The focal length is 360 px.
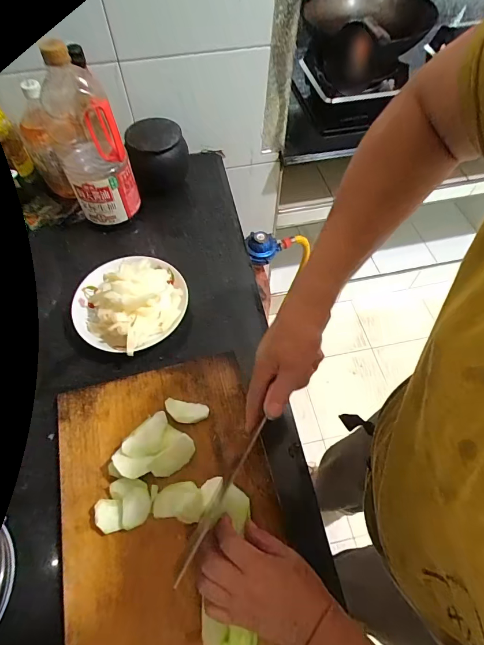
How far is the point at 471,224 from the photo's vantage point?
138.8 cm

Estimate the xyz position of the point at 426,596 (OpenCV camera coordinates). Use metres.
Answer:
(0.132, 0.197, 0.260)

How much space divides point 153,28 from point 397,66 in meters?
0.62

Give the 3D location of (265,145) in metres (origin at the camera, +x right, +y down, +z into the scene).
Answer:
(0.055, -0.408, 0.836)

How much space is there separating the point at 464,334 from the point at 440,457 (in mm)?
80

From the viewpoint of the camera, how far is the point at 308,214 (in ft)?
3.46

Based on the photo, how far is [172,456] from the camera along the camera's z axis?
460mm

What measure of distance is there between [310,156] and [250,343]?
50.9 centimetres

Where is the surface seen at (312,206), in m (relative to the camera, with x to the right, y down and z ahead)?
(0.199, -0.329, 1.032)

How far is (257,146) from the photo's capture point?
2.728 ft

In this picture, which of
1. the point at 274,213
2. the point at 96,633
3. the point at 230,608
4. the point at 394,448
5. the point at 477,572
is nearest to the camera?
the point at 477,572

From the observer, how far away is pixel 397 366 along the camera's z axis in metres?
1.34

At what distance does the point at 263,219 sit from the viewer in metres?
1.05

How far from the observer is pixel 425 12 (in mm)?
872

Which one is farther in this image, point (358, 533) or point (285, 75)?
point (358, 533)

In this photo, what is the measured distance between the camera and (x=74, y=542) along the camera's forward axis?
0.43 meters

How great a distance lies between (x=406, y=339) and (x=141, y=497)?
123.6 cm

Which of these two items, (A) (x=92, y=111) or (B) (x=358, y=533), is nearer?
(A) (x=92, y=111)

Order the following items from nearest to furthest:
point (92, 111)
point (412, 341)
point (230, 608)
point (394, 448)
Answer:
1. point (394, 448)
2. point (230, 608)
3. point (92, 111)
4. point (412, 341)

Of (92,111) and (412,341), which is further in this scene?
(412,341)

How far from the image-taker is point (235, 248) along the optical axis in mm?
727

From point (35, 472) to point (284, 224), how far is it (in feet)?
2.86

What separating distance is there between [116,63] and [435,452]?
76.9 centimetres
